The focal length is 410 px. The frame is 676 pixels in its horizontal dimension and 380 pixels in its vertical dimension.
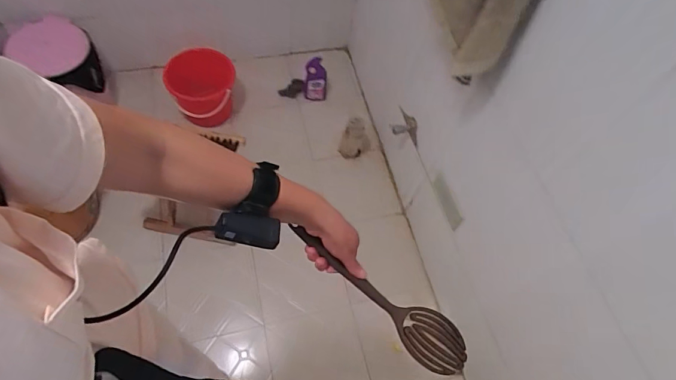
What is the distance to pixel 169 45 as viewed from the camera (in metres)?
1.561

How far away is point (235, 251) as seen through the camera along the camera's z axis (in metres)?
1.377

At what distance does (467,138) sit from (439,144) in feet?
0.428

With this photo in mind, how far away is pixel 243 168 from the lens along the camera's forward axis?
0.456 m

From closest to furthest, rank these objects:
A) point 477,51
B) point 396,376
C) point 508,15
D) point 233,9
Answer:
point 508,15 < point 477,51 < point 396,376 < point 233,9

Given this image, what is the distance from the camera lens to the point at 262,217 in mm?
472

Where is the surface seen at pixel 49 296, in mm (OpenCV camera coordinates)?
(-172, 64, 244)

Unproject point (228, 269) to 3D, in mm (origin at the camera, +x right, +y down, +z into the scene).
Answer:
(-367, 265, 1366)

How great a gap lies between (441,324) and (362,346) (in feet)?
2.424

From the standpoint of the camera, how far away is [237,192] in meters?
0.451

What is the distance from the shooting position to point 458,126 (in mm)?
1250

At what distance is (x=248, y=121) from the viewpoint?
5.433ft

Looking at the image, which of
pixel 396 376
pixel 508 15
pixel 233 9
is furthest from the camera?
pixel 233 9

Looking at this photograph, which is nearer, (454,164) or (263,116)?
(454,164)

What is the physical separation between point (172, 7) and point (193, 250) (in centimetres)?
95.2

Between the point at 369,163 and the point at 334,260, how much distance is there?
101.3 centimetres

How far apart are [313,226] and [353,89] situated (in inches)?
51.13

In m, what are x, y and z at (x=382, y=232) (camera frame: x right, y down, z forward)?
(0.171, 0.164, 1.570)

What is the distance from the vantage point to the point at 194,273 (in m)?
1.357

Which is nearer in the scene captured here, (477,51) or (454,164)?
(477,51)

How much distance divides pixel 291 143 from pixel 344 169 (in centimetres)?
24.5

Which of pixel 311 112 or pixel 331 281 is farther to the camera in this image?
pixel 311 112

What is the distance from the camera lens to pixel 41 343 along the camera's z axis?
0.749 feet
